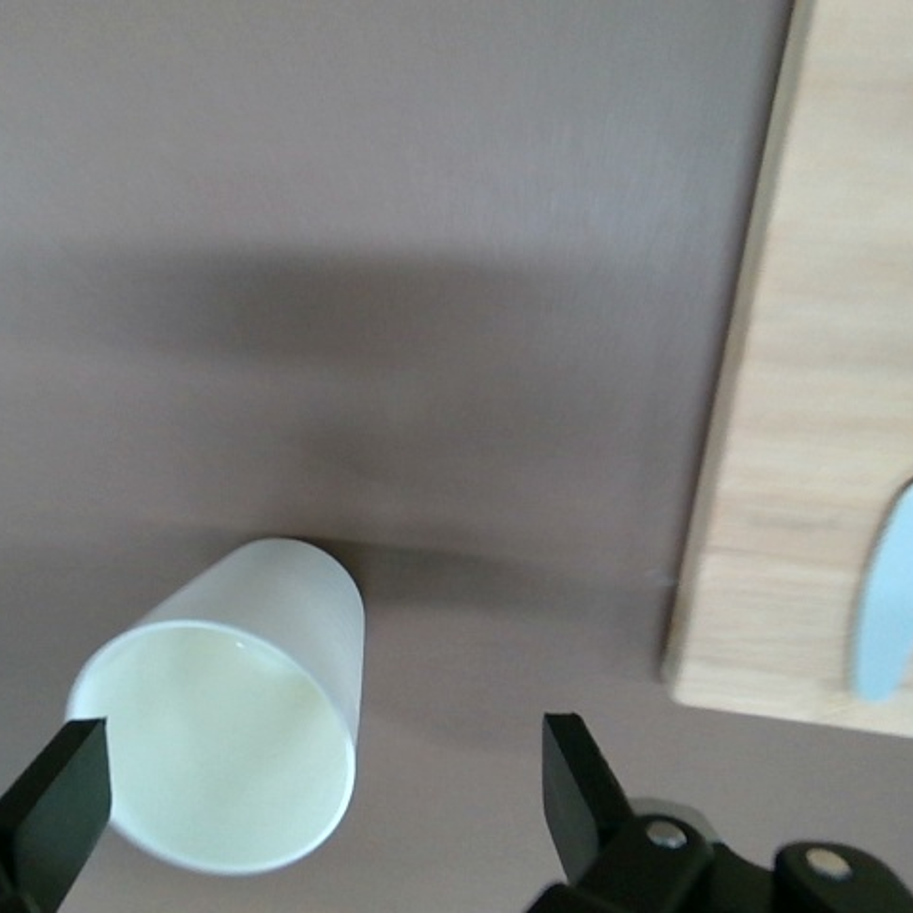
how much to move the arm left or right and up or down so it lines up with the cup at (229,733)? The gripper is lined up with the cup at (229,733) once it moves 3.5 centimetres left and 3.6 centimetres down.
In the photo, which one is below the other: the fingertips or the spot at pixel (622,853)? In the photo, the spot at pixel (622,853) is below the fingertips.
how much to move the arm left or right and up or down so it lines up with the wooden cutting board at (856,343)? The gripper is lined up with the wooden cutting board at (856,343) once it moves 14.4 centimetres right and 8.7 centimetres up.
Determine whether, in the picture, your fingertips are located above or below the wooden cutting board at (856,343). In the picture, the fingertips are below the wooden cutting board at (856,343).
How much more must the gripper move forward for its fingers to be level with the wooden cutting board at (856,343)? The forward distance from the fingertips along the approach axis to the wooden cutting board at (856,343) is 4.7 centimetres.
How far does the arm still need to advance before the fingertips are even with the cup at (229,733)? The cup at (229,733) lies ahead of the gripper tips, along the gripper axis, by 6.7 centimetres.
